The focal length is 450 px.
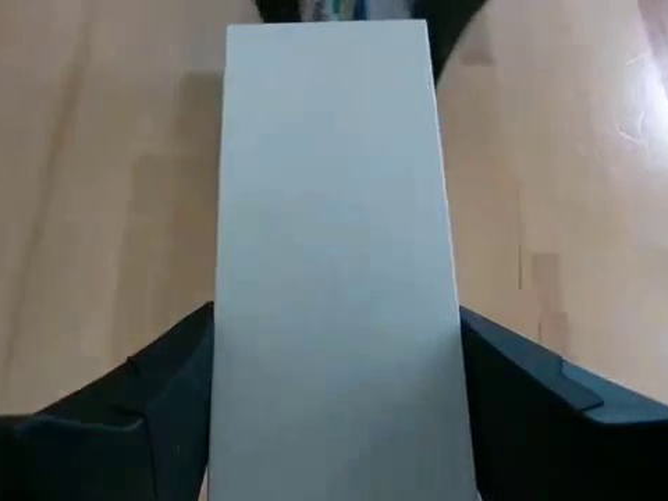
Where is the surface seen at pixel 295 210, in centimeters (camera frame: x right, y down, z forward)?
(-0.8, -0.8, 9.3)

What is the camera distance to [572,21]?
25.8 centimetres

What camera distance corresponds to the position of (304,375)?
0.085 meters

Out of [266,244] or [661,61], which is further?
[661,61]

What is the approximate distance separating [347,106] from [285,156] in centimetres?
1.8

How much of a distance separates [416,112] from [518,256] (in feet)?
0.433

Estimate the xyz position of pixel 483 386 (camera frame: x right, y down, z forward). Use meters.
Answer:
(0.027, 0.024, 0.083)

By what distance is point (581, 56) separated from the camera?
9.89 inches

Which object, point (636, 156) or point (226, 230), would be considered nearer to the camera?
point (226, 230)

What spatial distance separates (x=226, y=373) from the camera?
0.084m

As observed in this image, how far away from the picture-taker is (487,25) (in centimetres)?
25.0

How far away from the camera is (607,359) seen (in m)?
0.203

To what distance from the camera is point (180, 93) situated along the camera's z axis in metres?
0.215

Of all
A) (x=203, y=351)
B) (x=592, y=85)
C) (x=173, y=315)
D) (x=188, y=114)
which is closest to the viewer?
(x=203, y=351)

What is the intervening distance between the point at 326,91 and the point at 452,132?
0.462ft

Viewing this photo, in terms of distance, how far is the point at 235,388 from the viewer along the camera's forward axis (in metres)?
0.083

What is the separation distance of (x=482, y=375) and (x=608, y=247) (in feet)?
0.560

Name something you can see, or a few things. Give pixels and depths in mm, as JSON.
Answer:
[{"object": "white strip", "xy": [337, 251], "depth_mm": 92}]
